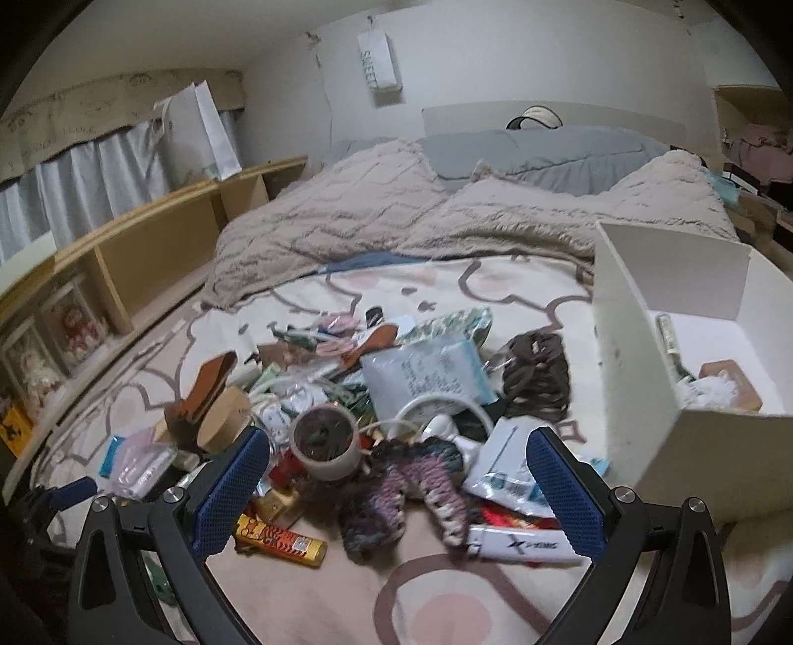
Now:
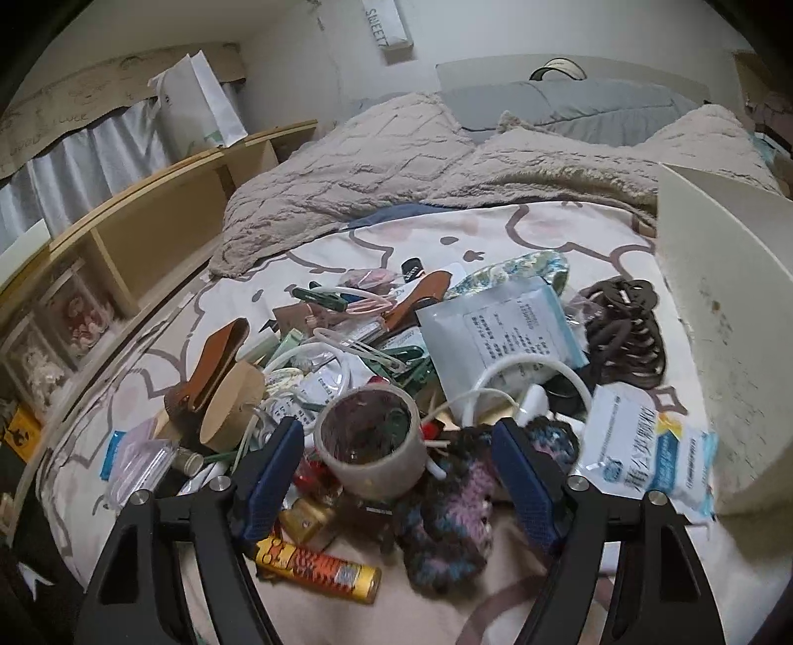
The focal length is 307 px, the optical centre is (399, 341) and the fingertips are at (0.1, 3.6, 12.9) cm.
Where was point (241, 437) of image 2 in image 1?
[231, 442]
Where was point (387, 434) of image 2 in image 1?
[335, 440]
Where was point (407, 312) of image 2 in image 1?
[359, 356]
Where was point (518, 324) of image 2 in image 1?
[438, 369]
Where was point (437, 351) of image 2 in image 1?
[373, 387]
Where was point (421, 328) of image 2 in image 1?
[363, 371]
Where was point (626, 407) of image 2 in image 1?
[520, 435]
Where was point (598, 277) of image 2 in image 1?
[527, 328]
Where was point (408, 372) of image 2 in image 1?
[355, 402]
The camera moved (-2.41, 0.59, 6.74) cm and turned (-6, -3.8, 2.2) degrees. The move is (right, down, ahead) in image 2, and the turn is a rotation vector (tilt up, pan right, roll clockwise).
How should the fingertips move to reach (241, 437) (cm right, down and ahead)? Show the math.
Match in image 1: (231, 442)
Lens distortion: too large to triangulate
Depth by eye ≈ 16.0 cm
Right of the camera ≈ -9.5 cm
Down from the camera ≈ 5.8 cm
Offset = (right, down, depth) - fingertips = (-9.5, 5.8, 16.0) - (0.1, 3.6, 12.9) = (-9.6, 2.2, 3.1) cm
Between the fingers? no
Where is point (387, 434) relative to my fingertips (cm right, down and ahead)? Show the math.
Match in image 1: (335, 440)
Lens distortion: too large to triangulate
Depth by eye ≈ 12.9 cm
Right of the camera = (x - centre x) · depth / focal length = (387 - 399) · 12.9 / 307 = -0.5 cm
Down from the camera = (y - centre y) · depth / focal length = (434 - 341) · 12.9 / 307 = 3.9 cm
Offset = (right, down, depth) - fingertips = (-0.5, 3.9, 12.9) - (0.1, 3.6, 12.9) = (-0.6, 0.3, 0.0) cm
Between the fingers? yes
